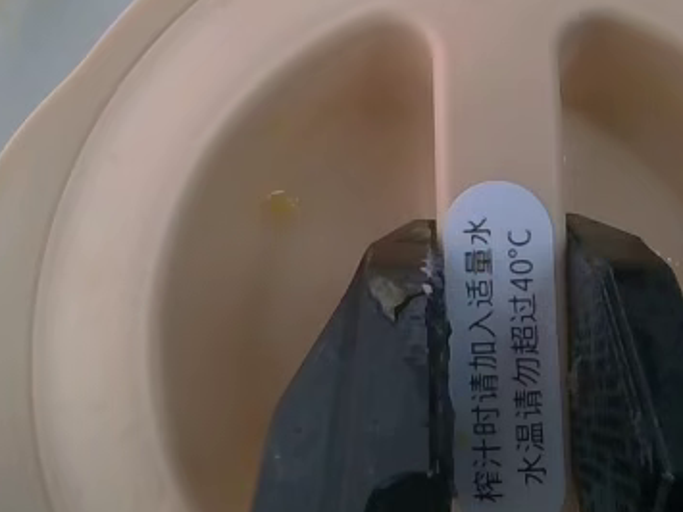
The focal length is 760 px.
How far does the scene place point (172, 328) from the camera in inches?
3.92

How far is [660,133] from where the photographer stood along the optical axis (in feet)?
0.350

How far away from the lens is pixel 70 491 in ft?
0.317

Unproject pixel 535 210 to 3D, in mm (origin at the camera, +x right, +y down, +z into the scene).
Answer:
(23, -5, 88)

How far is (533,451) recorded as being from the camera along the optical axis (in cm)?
8.5

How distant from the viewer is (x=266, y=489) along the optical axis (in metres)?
0.064

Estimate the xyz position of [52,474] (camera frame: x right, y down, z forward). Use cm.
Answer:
(-3.4, 2.6, 9.7)

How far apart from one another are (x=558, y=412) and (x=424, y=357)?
24 millimetres

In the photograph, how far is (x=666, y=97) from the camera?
0.102m

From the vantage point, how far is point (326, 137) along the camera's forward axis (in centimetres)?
11.3

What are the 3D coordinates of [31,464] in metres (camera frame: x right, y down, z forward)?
(-0.037, 0.025, 0.098)

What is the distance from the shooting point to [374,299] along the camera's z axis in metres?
0.078

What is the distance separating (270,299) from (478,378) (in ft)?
0.136

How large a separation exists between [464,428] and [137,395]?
0.040m

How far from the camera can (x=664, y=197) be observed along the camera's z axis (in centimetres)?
11.2

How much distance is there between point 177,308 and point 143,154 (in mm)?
21

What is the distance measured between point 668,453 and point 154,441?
6.0 cm

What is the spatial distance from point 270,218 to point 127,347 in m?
0.029

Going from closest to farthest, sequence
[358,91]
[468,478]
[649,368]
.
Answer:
[649,368] → [468,478] → [358,91]

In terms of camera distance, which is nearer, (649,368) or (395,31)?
(649,368)

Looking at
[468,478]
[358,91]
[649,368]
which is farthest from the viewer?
[358,91]
